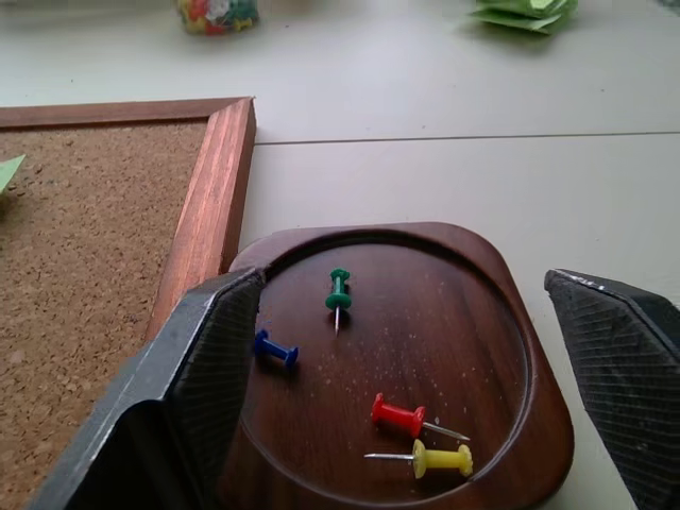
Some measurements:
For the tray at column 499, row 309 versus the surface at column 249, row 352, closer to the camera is the surface at column 249, row 352.
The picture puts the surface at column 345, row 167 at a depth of 200 mm.
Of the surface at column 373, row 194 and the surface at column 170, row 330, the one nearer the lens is the surface at column 170, row 330.
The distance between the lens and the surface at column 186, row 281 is 134 mm.
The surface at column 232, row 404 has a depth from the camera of 76 mm.
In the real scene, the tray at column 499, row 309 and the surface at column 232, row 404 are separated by 95 mm, point to point.
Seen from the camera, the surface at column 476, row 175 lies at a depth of 195 mm.
